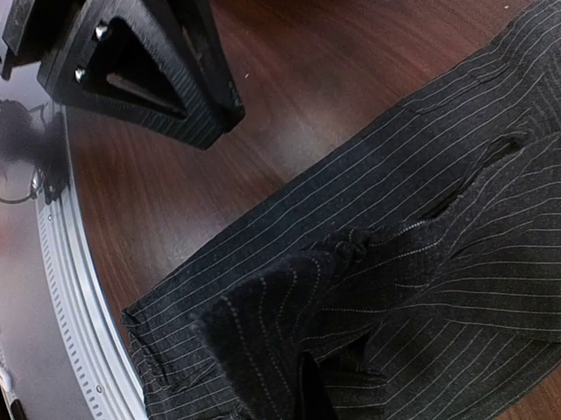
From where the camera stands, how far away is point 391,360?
0.175 meters

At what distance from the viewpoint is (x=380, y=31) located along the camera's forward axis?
25.1 cm

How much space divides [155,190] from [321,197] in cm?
18.4

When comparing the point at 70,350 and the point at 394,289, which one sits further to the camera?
the point at 70,350

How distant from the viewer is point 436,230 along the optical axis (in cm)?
17.6

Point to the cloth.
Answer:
(264, 325)

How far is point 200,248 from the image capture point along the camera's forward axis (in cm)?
25.2

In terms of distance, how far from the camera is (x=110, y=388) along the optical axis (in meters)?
0.264

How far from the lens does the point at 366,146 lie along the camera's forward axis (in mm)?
219

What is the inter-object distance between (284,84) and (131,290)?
0.880ft

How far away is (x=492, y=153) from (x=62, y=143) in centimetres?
59.6

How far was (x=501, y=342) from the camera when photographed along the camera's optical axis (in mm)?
145

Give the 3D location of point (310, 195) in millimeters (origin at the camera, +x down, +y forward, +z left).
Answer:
(-10, 227, -20)

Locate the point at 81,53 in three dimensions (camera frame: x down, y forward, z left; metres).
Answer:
(-0.060, 0.086, 0.079)

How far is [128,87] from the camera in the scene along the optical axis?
0.134 m

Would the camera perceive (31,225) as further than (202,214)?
Yes

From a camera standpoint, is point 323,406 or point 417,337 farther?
point 417,337

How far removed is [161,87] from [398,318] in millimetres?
195
